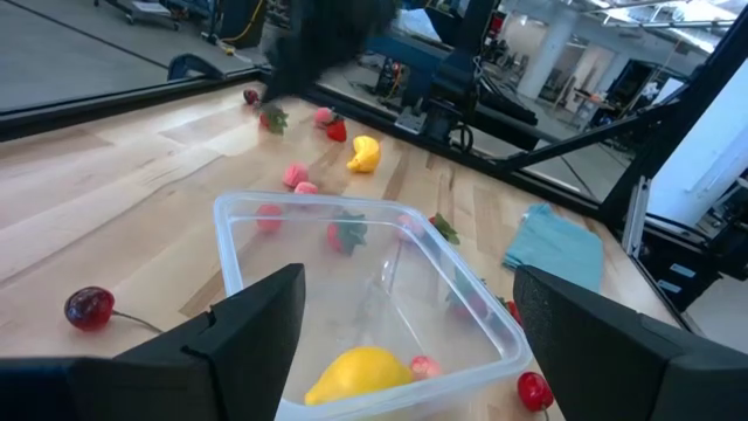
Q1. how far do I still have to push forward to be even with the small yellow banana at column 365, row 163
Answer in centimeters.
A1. Something like 43.5 cm.

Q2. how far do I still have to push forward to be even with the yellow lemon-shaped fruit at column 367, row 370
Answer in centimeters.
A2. Something like 6.9 cm.

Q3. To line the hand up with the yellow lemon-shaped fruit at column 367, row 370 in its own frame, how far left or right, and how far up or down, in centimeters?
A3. The gripper should go 1.6 cm to the left and 9.5 cm down.

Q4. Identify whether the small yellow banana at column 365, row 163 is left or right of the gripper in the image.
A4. left

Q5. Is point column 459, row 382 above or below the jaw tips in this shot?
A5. In the shot, point column 459, row 382 is below the jaw tips.

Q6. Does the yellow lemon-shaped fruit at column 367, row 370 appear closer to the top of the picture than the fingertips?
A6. No.

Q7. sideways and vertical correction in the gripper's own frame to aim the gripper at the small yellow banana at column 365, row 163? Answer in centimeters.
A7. The sideways and vertical offset from the gripper's axis to the small yellow banana at column 365, row 163 is 2.9 cm to the left and 6.0 cm down.

